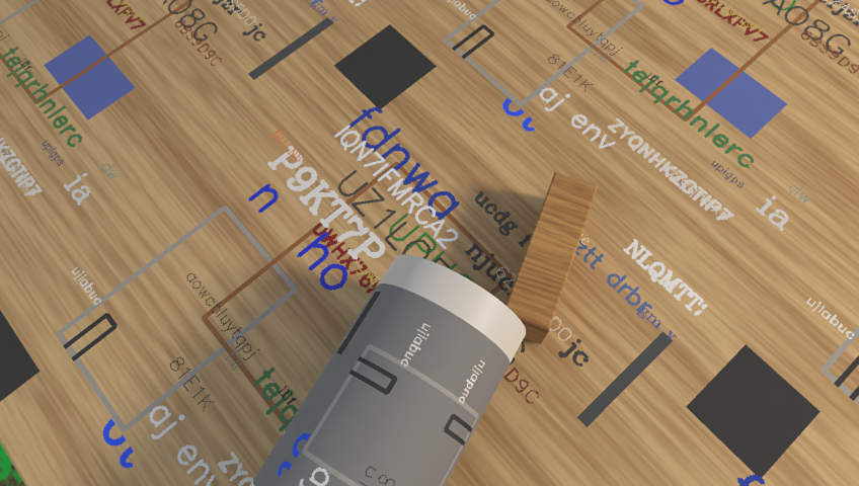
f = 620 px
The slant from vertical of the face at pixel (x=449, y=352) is 68°.
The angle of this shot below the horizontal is 69°.
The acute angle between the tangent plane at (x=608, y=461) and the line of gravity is 90°.
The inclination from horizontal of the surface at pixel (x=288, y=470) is 33°.
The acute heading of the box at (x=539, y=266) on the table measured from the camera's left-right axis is 68°.
